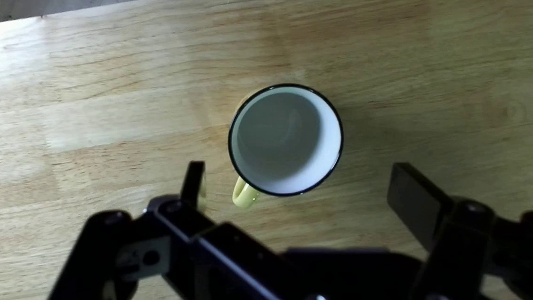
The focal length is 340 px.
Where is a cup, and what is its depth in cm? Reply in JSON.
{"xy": [286, 132], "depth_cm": 36.9}
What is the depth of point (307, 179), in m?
0.303
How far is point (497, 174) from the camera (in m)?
0.390
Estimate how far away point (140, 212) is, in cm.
38.2
